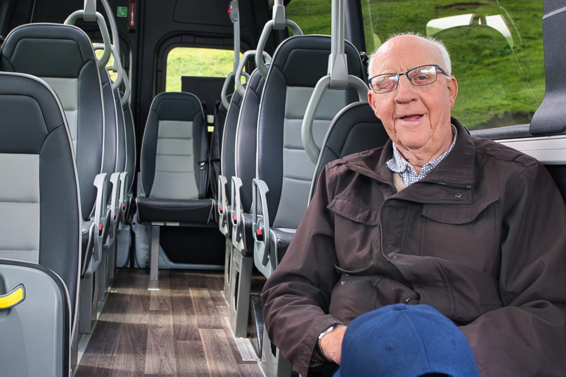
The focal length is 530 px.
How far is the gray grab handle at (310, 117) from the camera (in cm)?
169.4
